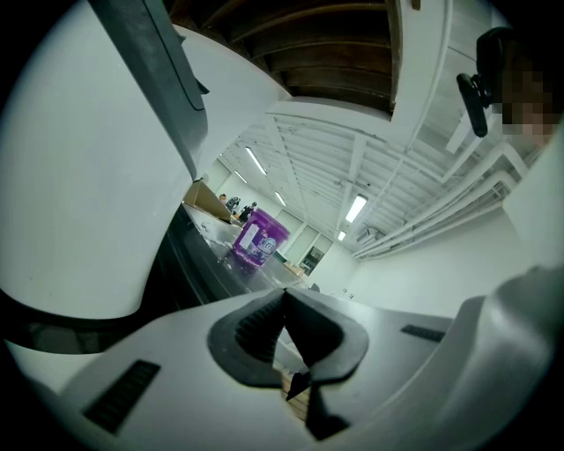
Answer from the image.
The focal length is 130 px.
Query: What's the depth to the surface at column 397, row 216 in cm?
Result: 206 centimeters
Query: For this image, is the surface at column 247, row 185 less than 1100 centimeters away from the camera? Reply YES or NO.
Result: YES
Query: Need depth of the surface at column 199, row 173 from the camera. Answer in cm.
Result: 129 centimeters
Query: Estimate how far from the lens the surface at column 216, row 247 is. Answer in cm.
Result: 33 centimeters
